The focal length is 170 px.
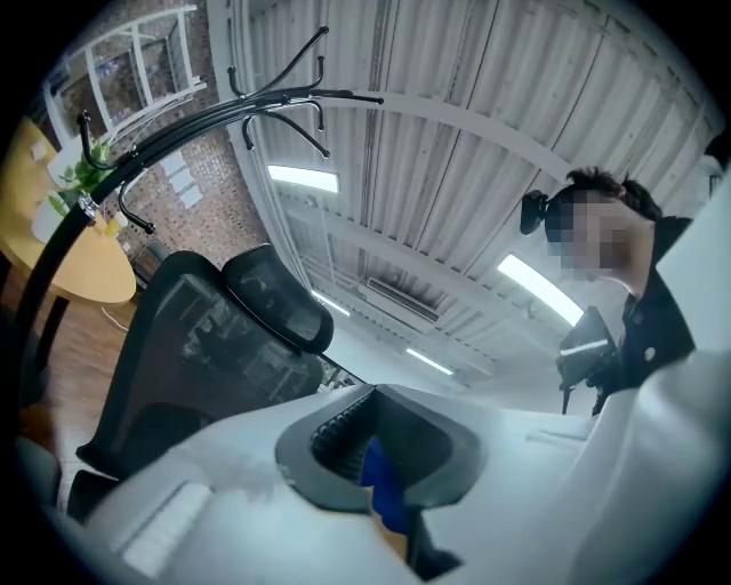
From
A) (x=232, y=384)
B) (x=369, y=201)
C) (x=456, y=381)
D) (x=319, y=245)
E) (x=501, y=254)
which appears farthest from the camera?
(x=456, y=381)

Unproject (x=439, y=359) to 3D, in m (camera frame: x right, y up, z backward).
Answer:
(1.547, -1.455, -3.576)

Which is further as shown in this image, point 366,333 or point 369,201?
point 366,333

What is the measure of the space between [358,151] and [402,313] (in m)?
2.439

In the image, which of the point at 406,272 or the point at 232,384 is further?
the point at 406,272

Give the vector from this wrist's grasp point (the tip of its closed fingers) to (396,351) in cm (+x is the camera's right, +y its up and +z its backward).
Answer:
(65.0, -134.5, -397.6)

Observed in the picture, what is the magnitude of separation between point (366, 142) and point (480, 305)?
2279 mm

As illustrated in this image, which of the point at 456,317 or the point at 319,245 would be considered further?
the point at 319,245

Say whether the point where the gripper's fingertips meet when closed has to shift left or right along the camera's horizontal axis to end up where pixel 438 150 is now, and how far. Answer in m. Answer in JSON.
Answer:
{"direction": "right", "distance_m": 0.592}

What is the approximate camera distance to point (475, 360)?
9.611 feet

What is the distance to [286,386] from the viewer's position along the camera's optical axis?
403 mm

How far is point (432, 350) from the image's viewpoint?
3.519m

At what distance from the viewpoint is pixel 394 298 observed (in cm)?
277.1

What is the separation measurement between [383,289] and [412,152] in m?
1.967

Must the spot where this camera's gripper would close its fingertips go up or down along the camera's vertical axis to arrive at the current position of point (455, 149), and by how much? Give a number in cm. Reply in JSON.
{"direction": "up", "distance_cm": 129.1}

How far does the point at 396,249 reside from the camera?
2251 mm

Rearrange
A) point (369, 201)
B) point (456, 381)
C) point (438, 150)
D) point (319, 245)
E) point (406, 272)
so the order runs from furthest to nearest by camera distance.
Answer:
point (456, 381)
point (319, 245)
point (406, 272)
point (369, 201)
point (438, 150)

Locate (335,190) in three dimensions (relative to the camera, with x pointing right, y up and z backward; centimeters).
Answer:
(-33.2, 99.6, -147.5)

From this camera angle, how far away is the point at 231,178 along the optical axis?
185.1 centimetres

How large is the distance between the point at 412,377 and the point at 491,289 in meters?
2.889

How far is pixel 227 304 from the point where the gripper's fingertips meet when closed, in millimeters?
358

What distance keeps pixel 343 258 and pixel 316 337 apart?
2831mm

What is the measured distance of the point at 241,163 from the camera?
5.963 feet

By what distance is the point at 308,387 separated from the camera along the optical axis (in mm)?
467

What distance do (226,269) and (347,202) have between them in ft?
7.449

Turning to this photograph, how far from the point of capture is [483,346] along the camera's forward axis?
2826mm

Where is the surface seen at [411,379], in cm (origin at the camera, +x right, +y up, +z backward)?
(100.8, -207.2, -386.2)
